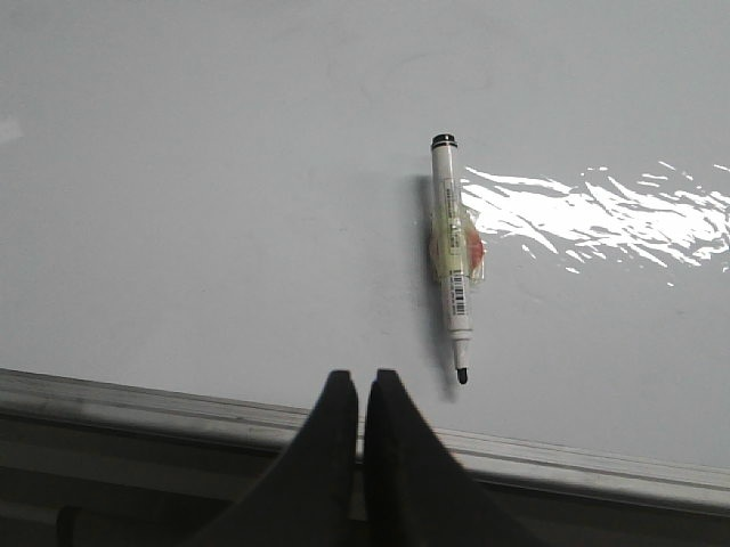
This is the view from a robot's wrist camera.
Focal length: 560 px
Operator: The gripper tips — how far from the white marker?
(A) 1.6 inches (B) 3.5 inches (C) 7.4 inches
Robot: C
Operator: how far is the board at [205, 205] away from the gripper tips
(A) 5.0 inches (B) 9.4 inches
Robot: B
